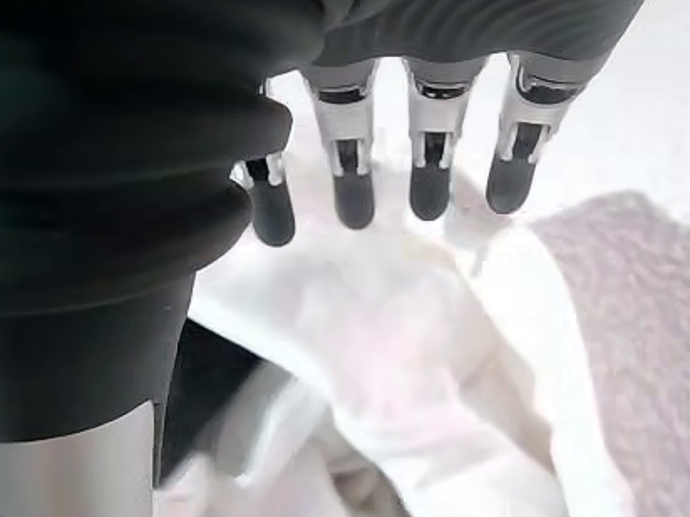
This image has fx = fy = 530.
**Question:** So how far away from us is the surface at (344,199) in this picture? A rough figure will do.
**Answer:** 165 millimetres.

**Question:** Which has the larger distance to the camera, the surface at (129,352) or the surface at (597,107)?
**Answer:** The surface at (597,107).

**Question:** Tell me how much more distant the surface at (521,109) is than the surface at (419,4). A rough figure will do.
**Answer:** 43 millimetres.

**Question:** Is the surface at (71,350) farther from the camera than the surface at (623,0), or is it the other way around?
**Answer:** The surface at (623,0).

